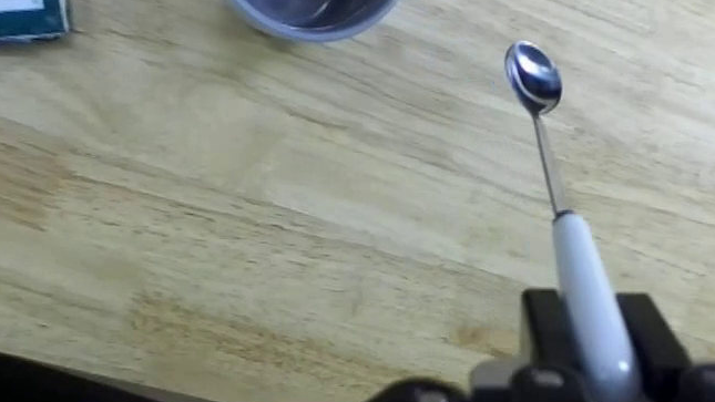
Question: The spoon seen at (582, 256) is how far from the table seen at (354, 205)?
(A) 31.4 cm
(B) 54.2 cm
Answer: (A)

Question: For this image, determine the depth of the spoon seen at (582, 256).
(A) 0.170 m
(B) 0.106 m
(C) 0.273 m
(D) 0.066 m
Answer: (A)

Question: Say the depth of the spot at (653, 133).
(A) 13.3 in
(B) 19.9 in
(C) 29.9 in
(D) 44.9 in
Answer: (B)

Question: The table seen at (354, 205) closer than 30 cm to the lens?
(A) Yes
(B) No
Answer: (B)

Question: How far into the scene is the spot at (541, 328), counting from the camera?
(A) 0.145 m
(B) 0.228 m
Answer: (A)

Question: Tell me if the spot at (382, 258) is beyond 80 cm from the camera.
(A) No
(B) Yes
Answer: (A)

